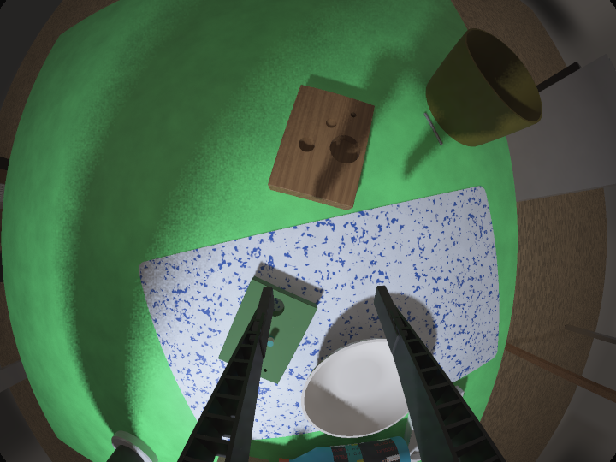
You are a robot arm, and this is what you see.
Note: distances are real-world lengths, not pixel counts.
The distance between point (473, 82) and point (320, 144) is 0.17 m.
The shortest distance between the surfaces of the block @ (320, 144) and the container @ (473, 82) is 0.09 m.
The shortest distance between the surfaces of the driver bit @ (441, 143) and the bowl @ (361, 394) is 0.23 m.
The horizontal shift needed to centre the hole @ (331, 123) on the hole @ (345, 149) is 0.03 m.
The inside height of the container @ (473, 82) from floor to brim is 0.10 m.
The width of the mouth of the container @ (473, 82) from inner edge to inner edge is 0.12 m.
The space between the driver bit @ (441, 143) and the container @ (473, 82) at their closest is 0.01 m.
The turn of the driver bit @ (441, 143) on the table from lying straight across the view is 66 degrees.
